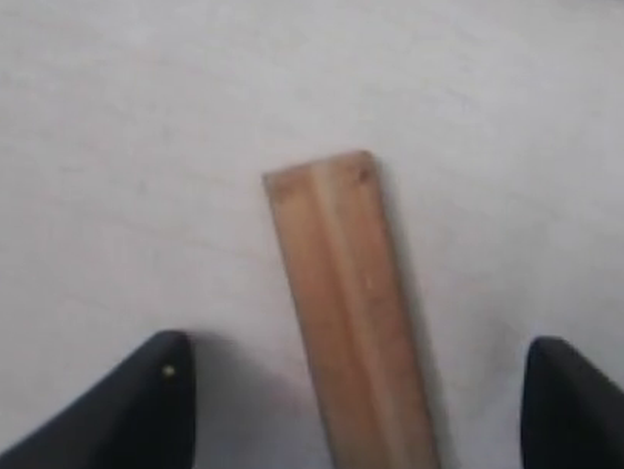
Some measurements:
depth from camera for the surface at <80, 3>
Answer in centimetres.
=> 11.9 cm.
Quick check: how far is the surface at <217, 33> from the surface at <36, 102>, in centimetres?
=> About 3.0 cm, straight-line.
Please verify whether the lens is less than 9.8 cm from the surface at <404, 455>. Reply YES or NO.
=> NO
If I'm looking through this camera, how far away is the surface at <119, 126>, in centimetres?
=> I'd estimate 12.3 cm.
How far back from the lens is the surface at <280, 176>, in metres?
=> Depth: 0.125 m.
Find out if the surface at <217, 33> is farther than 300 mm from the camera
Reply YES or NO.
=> NO
